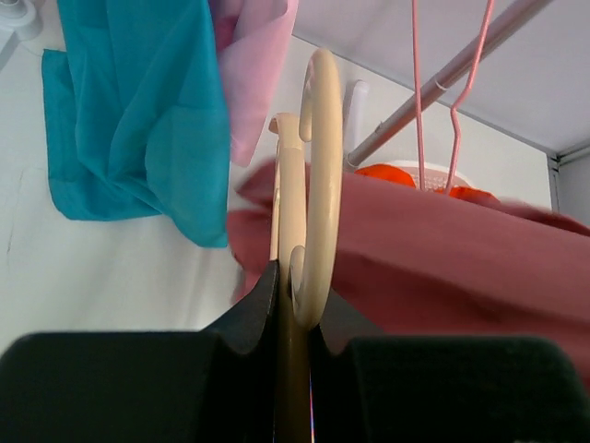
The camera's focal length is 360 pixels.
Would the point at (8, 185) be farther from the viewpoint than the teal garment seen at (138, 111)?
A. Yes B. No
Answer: A.
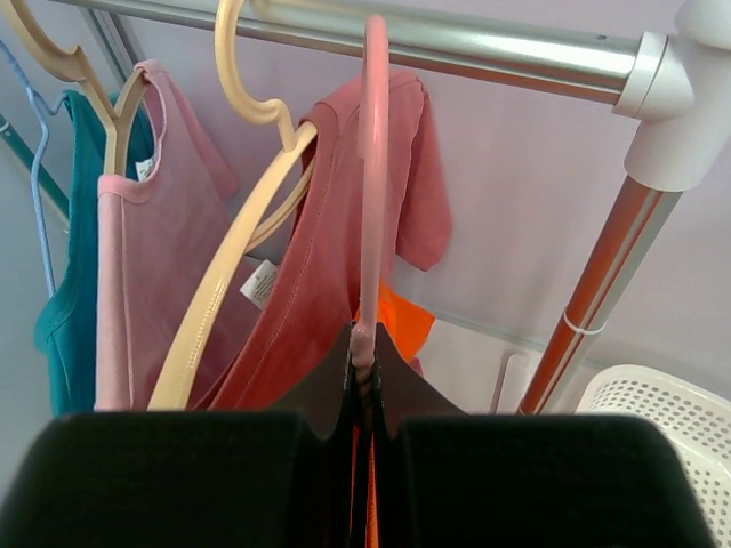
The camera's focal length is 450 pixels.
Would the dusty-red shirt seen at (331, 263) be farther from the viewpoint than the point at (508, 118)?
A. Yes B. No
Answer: B.
